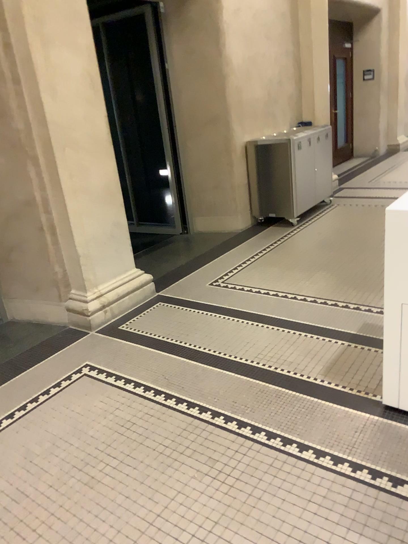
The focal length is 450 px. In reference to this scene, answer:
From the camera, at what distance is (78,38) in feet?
10.1

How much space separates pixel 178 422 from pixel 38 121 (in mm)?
2119

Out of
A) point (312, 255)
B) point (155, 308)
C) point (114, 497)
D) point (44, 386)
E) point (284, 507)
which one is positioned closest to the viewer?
point (284, 507)

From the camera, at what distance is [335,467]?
186 centimetres

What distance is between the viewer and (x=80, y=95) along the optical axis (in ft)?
10.3

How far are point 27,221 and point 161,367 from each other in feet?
4.92

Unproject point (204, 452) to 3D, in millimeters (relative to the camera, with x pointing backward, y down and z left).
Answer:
(-2047, 847, -4)

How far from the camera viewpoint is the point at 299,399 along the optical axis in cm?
231

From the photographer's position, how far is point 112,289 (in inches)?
140

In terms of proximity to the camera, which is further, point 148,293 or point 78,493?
point 148,293

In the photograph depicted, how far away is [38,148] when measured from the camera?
306 cm

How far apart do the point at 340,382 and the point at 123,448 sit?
1.16m

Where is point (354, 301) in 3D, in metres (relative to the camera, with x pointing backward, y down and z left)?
(-3.21, 0.25, -1.08)

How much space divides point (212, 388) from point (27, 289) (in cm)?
184

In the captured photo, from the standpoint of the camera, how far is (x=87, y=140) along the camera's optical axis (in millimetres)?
3252

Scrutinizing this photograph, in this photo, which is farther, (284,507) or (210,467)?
(210,467)

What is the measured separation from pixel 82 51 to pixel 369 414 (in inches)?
114

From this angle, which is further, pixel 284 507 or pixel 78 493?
pixel 78 493

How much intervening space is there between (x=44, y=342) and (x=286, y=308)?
1781mm

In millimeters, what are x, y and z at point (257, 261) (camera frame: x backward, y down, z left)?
(-4273, -44, -512)

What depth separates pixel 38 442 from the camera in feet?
7.39

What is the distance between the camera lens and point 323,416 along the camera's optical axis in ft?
7.08

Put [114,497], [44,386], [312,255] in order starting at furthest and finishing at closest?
1. [312,255]
2. [44,386]
3. [114,497]
